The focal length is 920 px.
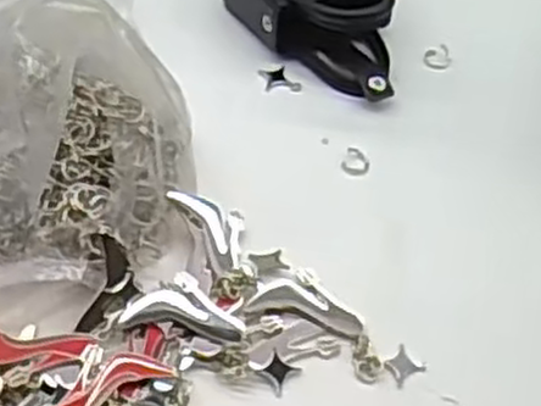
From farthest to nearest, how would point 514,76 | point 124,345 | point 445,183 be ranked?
point 514,76
point 445,183
point 124,345

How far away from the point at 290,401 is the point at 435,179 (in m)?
0.135

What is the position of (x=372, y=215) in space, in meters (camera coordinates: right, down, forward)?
(0.045, 0.005, 0.405)

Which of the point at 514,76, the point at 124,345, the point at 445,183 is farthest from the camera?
the point at 514,76

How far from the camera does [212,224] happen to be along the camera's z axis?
38.4 cm

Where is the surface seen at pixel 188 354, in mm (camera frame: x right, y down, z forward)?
(-31, 58, 348)

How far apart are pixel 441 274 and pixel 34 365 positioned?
0.556 feet

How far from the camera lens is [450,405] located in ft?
1.128

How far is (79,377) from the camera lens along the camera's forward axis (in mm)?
333

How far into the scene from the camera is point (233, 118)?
433mm

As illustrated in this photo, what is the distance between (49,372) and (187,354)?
0.168 feet

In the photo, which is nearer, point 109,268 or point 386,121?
point 109,268

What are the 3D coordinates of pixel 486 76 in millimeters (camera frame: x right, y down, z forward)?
(111, -65, 470)

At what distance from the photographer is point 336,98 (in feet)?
1.479

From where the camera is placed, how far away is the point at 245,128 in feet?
1.408

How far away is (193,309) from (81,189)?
0.066 meters

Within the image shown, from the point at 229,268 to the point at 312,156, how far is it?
0.079 meters

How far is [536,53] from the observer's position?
485 mm

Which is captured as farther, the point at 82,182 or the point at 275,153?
the point at 275,153

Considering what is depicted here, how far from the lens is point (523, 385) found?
0.354 m

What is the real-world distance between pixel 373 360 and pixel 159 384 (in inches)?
3.28

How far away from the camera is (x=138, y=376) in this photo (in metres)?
0.335
